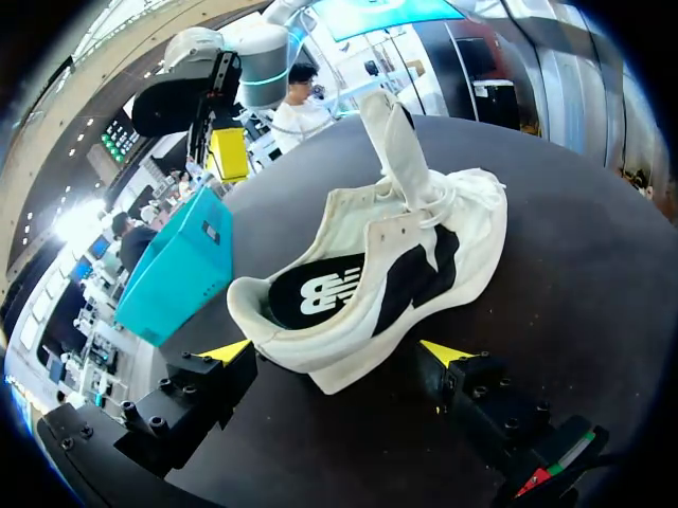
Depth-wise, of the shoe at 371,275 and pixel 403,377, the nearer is the shoe at 371,275.
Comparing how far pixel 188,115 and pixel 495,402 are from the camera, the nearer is pixel 495,402.
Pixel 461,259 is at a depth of 154 mm.
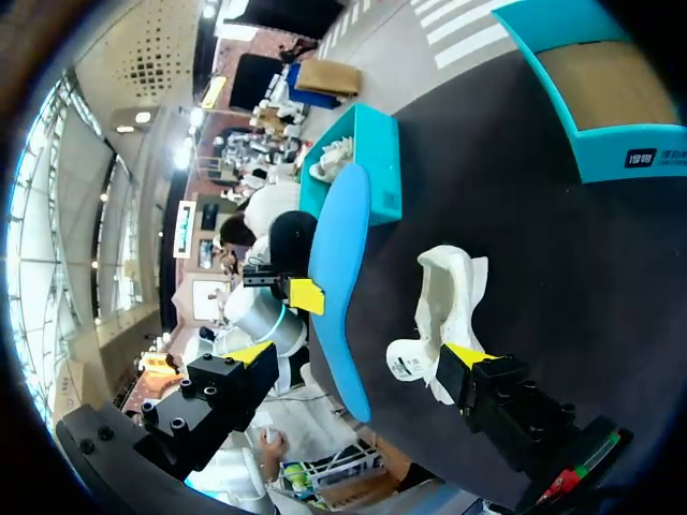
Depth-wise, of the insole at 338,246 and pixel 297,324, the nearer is the insole at 338,246.
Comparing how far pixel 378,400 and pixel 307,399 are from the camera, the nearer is pixel 378,400.
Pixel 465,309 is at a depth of 310 mm.
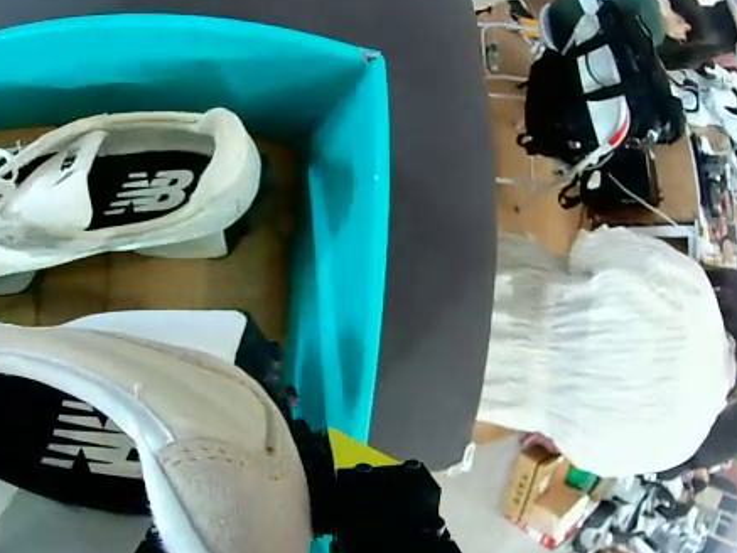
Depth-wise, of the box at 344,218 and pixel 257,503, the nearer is pixel 257,503.
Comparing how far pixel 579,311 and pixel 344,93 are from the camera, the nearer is pixel 344,93.
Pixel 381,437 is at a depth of 335 mm.
